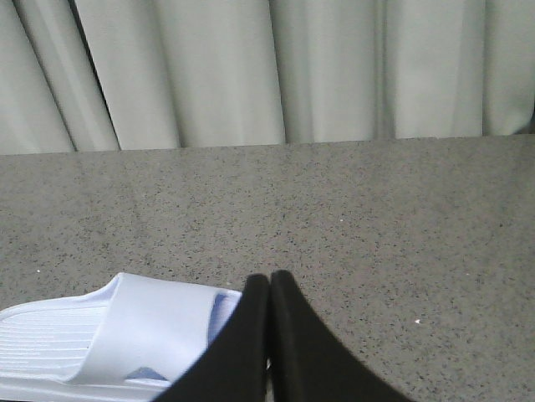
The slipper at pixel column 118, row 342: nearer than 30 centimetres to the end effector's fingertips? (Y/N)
Y
